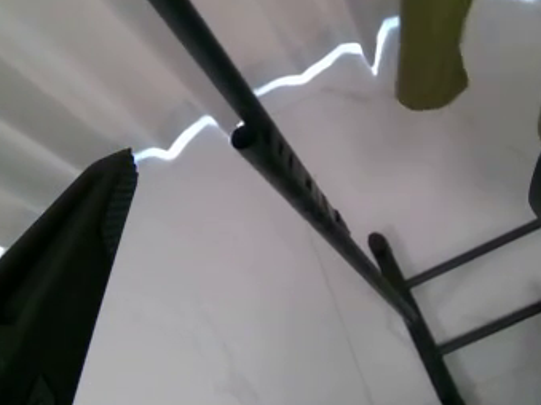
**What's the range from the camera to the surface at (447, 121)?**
That's 117.0 centimetres.

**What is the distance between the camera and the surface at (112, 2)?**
It's roughly 104.5 centimetres from the lens.

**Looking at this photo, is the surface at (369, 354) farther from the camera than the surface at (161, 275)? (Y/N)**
N

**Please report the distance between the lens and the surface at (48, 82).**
Somewhere near 119.1 centimetres.

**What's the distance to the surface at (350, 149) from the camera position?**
Depth: 124.3 centimetres.

